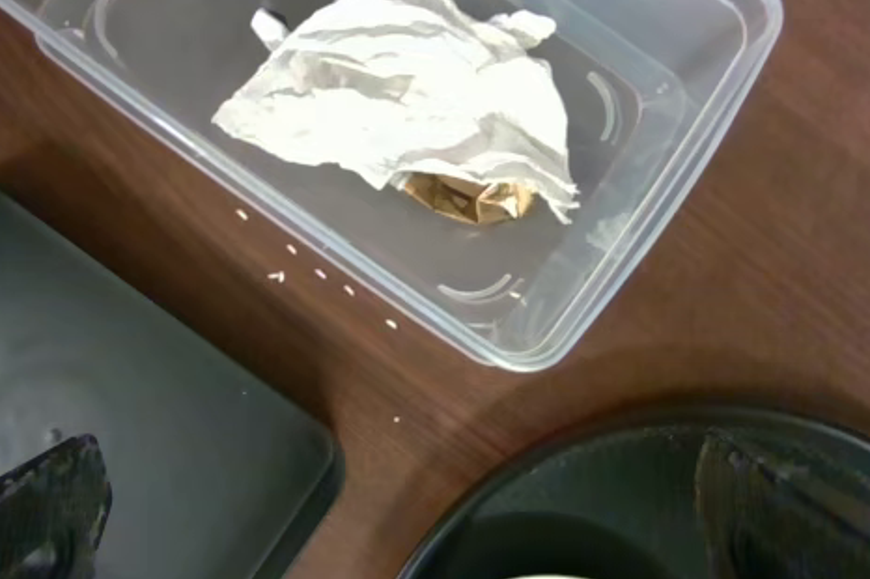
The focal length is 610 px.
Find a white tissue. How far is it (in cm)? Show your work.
Location: (402, 90)
Edges: (270, 57), (564, 110)
Apparent size = √((564 - 270)² + (110 - 57)²) = 299 px
Real size ≈ 14.8 cm
Depth = focal length · real size / apparent size = 610 · 14.8 / 299 = 30.2 cm
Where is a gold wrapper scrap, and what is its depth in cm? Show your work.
Location: (477, 204)
Edges: (405, 193), (531, 208)
Apparent size = √((531 - 405)² + (208 - 193)²) = 127 px
Real size ≈ 6.3 cm
Depth = focal length · real size / apparent size = 610 · 6.3 / 127 = 30.3 cm
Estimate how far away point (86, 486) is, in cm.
9.1
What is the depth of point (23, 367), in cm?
31.6
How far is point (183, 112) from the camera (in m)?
0.336
